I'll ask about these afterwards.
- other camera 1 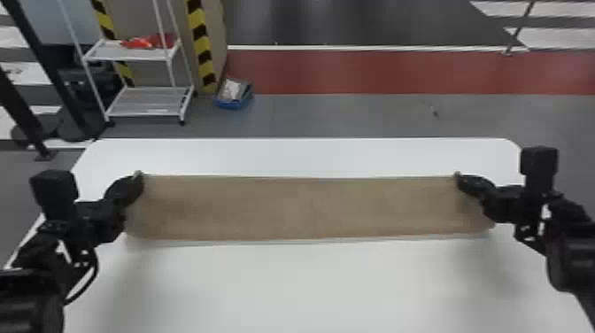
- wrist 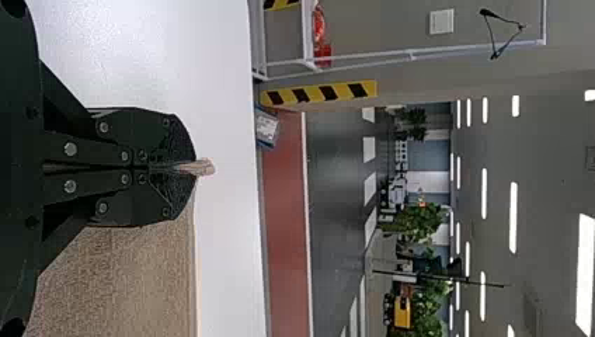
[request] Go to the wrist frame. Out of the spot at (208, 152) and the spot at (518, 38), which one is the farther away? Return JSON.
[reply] {"result": "spot at (518, 38)"}
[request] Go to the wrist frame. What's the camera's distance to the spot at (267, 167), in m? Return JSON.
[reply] {"result_m": 2.29}
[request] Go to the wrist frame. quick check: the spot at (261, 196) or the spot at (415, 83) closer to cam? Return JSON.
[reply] {"result": "spot at (415, 83)"}
